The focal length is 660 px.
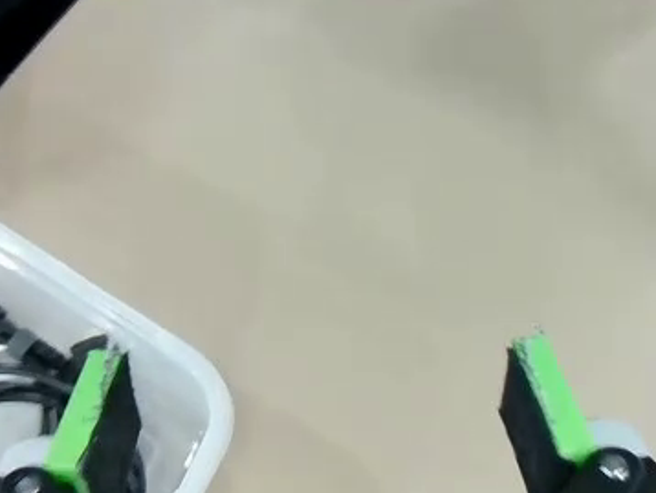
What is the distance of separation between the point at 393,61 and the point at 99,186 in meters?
0.257

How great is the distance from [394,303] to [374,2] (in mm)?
278

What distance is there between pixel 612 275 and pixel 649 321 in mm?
44

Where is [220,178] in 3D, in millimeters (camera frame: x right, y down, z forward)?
(-79, -50, 486)

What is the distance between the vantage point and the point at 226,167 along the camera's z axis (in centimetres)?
49.0

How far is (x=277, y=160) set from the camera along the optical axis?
0.493m

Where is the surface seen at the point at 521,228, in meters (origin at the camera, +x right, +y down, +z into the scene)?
(0.142, -0.012, 0.474)

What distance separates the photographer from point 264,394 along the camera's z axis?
42.2cm

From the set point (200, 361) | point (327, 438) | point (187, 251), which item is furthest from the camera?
point (187, 251)

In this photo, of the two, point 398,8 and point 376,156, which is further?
point 398,8

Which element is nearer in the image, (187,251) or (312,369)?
(312,369)

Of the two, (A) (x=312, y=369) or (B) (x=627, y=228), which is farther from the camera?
(B) (x=627, y=228)

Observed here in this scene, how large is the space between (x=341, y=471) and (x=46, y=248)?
261 mm

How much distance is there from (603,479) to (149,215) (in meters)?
0.419

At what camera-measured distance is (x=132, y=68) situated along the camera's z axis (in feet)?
1.725

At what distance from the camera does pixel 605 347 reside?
0.438m

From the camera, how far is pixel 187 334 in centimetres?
43.6

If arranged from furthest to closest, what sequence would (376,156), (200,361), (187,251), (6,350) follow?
(376,156) > (187,251) > (6,350) > (200,361)

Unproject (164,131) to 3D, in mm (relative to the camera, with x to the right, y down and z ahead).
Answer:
(-128, -89, 501)

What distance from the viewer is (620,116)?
20.42 inches

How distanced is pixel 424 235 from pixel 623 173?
178 millimetres

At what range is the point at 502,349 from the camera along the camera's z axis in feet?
1.434

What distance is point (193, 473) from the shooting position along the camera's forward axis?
30.0 cm
